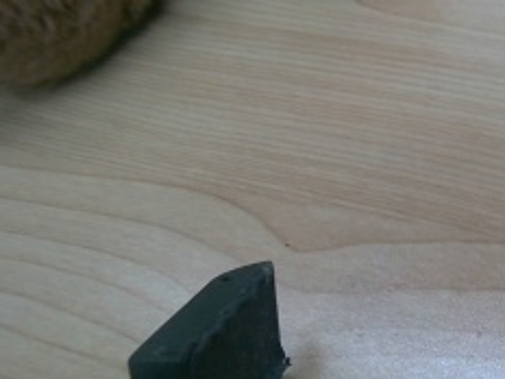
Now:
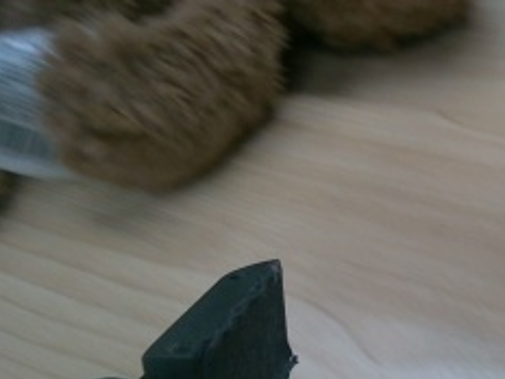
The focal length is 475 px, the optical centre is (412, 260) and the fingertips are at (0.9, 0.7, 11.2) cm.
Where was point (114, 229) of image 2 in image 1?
out of view
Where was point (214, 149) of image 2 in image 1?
[96, 44]
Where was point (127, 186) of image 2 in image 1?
out of view
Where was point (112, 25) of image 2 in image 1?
out of view
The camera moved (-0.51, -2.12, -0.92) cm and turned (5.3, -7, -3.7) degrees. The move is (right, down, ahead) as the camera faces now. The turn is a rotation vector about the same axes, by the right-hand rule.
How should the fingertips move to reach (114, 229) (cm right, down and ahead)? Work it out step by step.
Same point in image 1: out of view, so can't triangulate
Estimated depth ≈ 18.0 cm
Right of the camera = (x − centre x) × depth ÷ focal length = (114 − 412) × 18.0 ÷ 475 = -11.3 cm
Down from the camera = (y − centre y) × depth ÷ focal length = (229 − 260) × 18.0 ÷ 475 = -1.2 cm
From the fingertips = (right, down, depth) − fingertips = (-11.3, -1.2, 18.0) − (0.9, 0.7, 11.2) = (-12.2, -1.9, 6.8) cm
Is that point where the fingertips would close? no
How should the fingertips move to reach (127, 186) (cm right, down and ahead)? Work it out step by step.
Same point in image 1: out of view, so can't triangulate
Estimated depth ≈ 17.7 cm
Right of the camera = (x − centre x) × depth ÷ focal length = (127 − 412) × 17.7 ÷ 475 = -10.6 cm
Down from the camera = (y − centre y) × depth ÷ focal length = (186 − 260) × 17.7 ÷ 475 = -2.8 cm
From the fingertips = (right, down, depth) − fingertips = (-10.6, -2.8, 17.7) − (0.9, 0.7, 11.2) = (-11.5, -3.5, 6.5) cm
Is that point where the fingertips would close? no
